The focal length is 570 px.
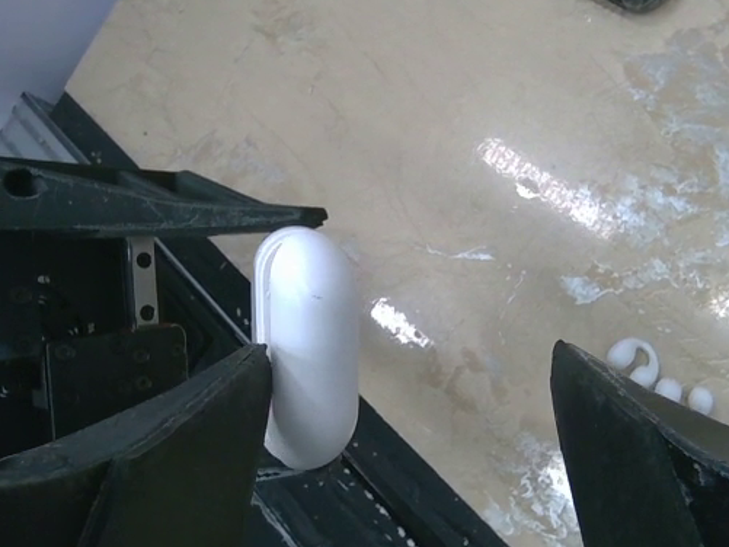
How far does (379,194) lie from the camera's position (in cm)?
40.1

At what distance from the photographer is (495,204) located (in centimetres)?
35.6

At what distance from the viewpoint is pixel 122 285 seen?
0.722 feet

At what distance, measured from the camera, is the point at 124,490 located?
76 millimetres

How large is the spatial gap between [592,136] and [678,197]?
6.3 cm

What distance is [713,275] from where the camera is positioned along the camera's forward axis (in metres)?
0.286

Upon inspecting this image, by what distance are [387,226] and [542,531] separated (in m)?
0.212

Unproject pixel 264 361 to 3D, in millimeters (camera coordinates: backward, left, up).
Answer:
(-140, 24, -21)

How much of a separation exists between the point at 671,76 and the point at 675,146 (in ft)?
0.141

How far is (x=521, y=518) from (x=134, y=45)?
540 millimetres

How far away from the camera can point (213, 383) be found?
0.113 metres

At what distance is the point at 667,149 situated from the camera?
1.016 feet

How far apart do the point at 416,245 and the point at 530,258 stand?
0.077m

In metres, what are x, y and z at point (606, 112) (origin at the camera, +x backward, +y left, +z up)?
(-0.331, -0.144, 0.096)

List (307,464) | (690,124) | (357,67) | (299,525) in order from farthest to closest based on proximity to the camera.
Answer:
(357,67) > (299,525) > (690,124) > (307,464)

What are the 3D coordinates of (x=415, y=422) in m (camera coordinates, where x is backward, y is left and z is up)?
(-0.355, -0.032, -0.093)

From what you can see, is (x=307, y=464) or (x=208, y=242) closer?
(x=307, y=464)

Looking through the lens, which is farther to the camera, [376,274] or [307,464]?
[376,274]

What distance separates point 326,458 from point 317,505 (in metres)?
0.233

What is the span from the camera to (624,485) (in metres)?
0.092

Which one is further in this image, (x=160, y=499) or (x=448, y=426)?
(x=448, y=426)

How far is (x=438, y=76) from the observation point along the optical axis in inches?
15.54

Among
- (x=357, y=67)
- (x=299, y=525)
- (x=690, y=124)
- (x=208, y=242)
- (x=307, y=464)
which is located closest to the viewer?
(x=307, y=464)
